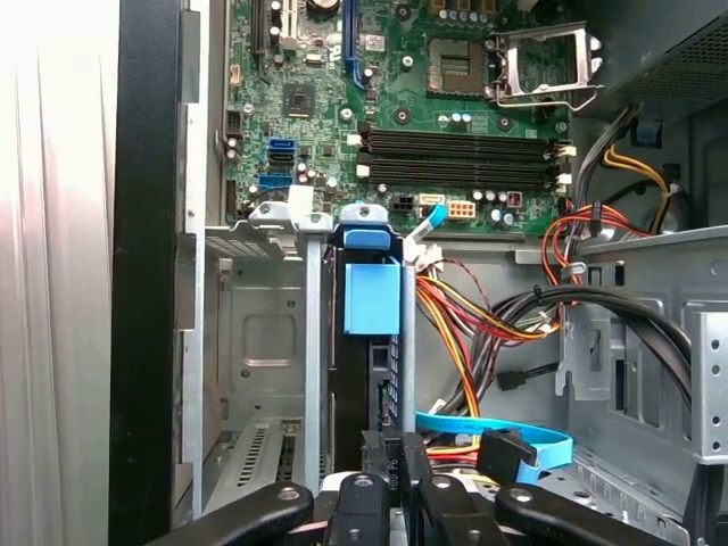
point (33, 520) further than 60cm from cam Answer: no
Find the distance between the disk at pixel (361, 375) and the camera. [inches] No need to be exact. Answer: 7in
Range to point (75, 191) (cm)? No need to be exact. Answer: 30cm
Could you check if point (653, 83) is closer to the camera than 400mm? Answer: yes
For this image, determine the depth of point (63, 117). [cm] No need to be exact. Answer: 30cm
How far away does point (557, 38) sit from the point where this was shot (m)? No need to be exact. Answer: 0.32m
